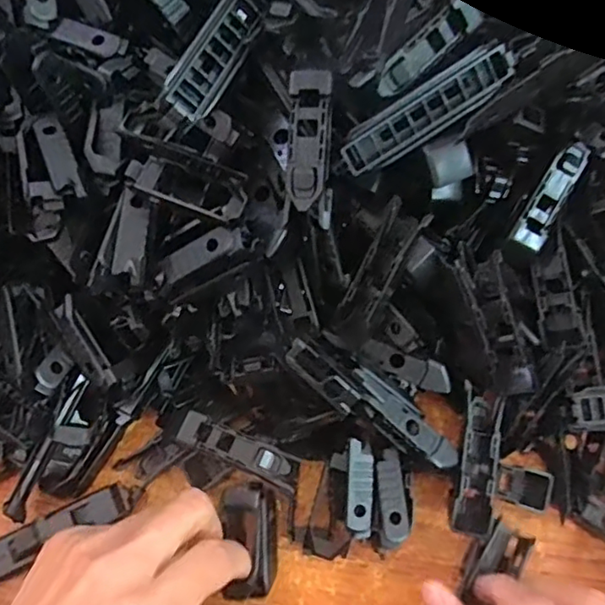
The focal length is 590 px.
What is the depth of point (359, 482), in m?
0.268
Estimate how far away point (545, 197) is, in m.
0.261
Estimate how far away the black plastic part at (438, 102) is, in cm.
23.8
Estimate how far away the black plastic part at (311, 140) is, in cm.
23.0
